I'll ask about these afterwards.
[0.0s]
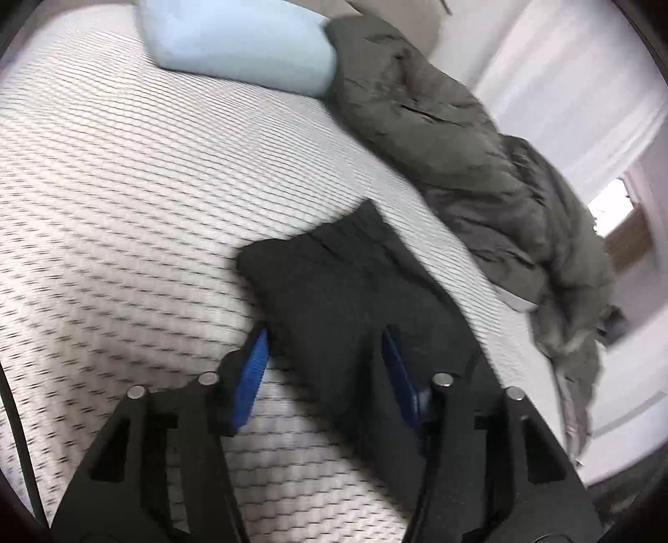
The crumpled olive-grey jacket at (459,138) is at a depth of 36.6 cm.
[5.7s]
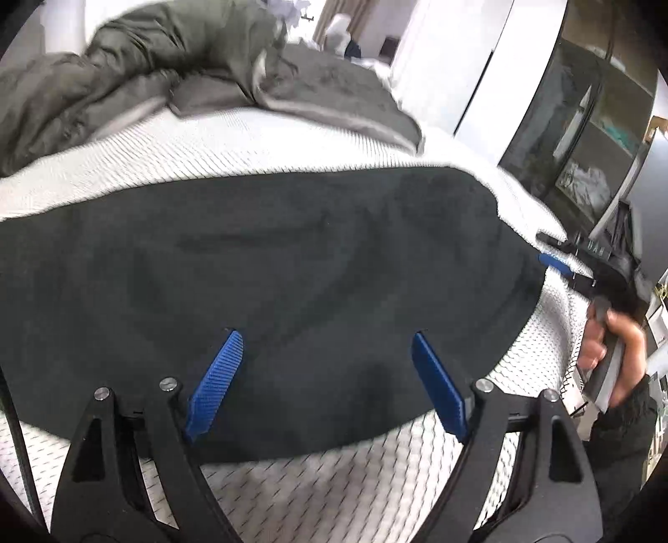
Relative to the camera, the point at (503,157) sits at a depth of 198.5 cm.
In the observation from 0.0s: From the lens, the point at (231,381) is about 7.7 cm away.
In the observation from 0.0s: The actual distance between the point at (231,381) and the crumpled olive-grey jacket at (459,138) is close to 46.7 cm.
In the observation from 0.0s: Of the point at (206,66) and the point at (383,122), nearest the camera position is the point at (206,66).
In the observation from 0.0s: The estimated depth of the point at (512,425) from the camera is 4.9 cm.
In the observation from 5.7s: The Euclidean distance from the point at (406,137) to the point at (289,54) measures 52.1 cm.
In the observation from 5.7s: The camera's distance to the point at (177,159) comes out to 33.1 cm.
